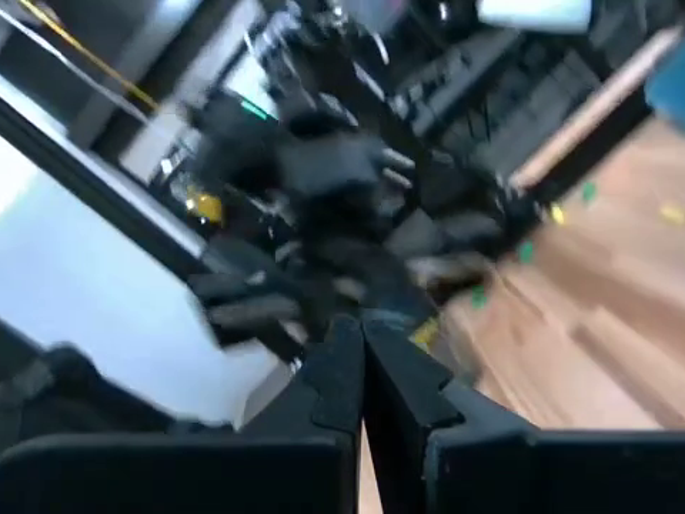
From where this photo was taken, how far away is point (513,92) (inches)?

129.0 in

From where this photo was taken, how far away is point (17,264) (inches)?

107.5 in

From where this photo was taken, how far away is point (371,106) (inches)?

24.3 in

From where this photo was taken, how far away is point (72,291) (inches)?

113.9 in

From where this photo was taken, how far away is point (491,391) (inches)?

20.6 in

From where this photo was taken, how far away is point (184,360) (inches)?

128.0 in

